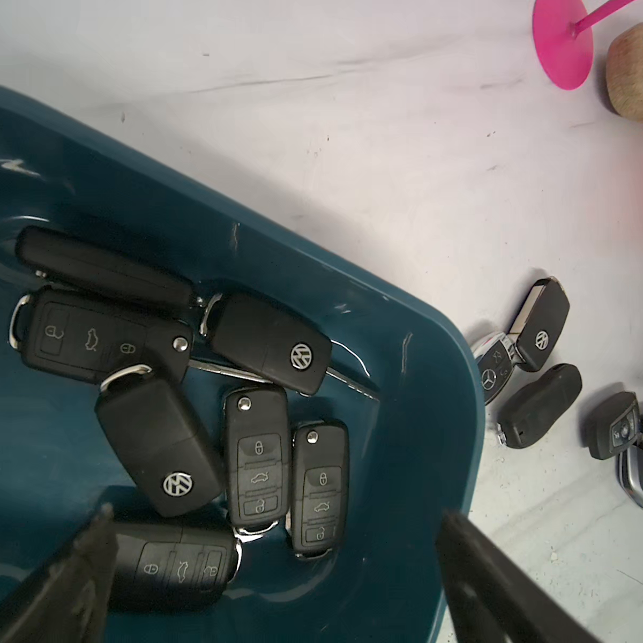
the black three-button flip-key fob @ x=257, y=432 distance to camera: 16.7 cm
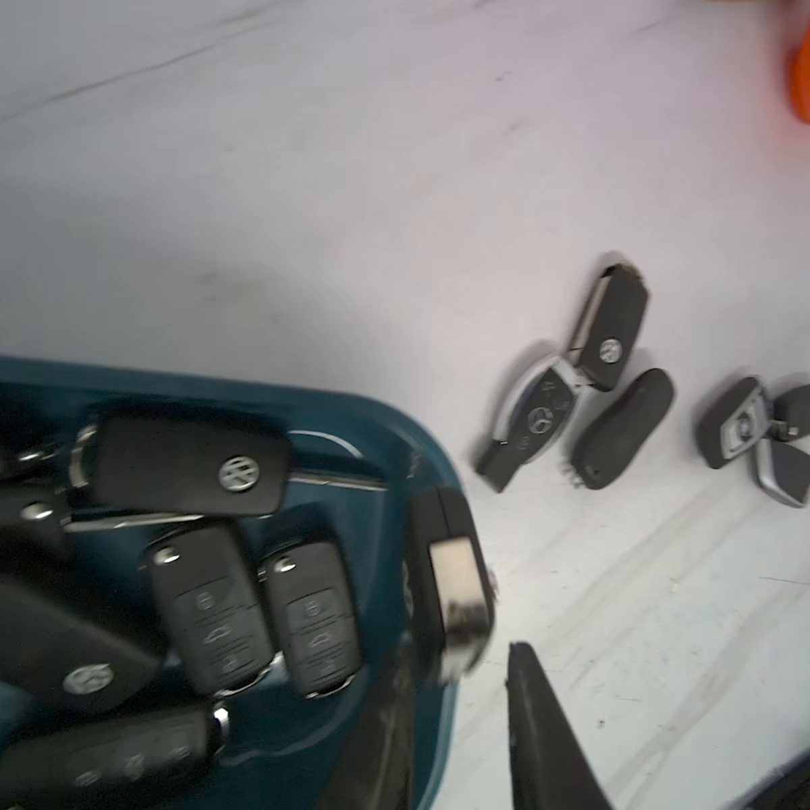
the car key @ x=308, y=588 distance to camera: 18.3 cm
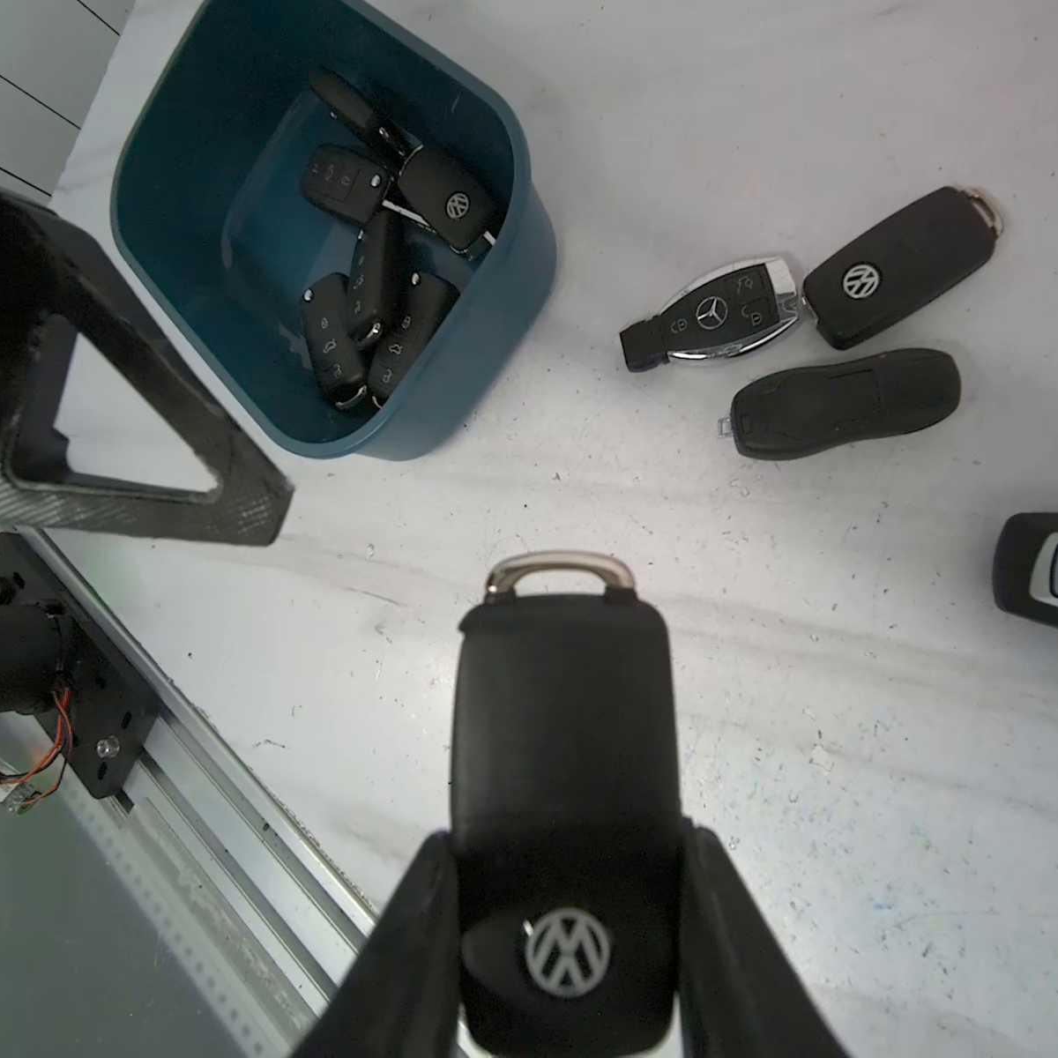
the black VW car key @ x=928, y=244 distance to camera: 22.4 cm
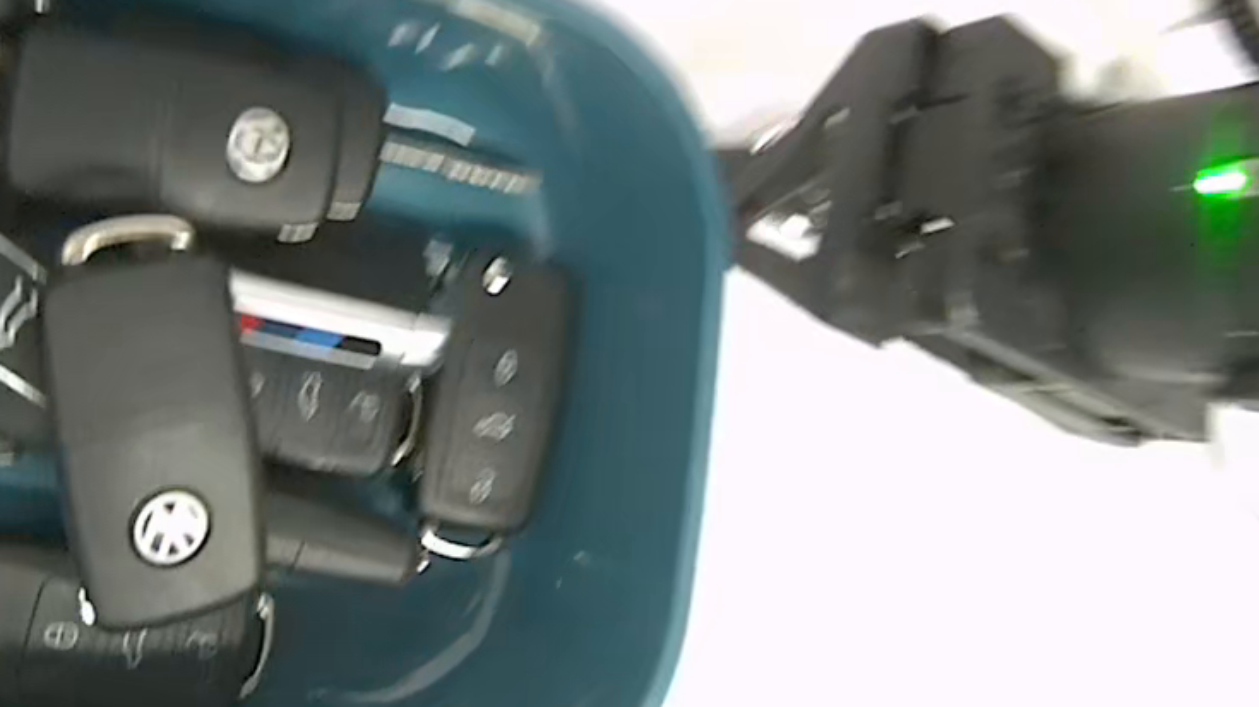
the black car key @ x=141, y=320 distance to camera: 20.4 cm
